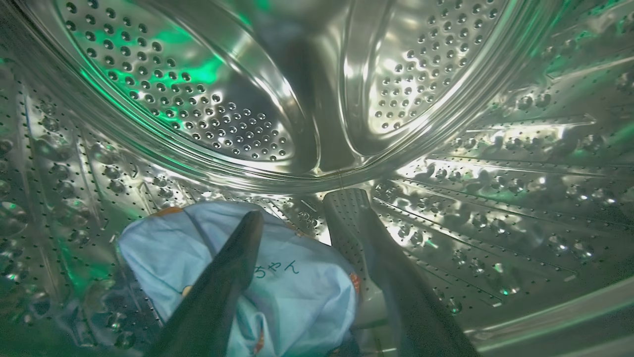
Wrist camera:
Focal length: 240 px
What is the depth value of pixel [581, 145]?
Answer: 19.2 centimetres
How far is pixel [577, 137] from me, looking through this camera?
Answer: 19.5 centimetres
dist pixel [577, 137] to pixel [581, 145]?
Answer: 0.8 centimetres
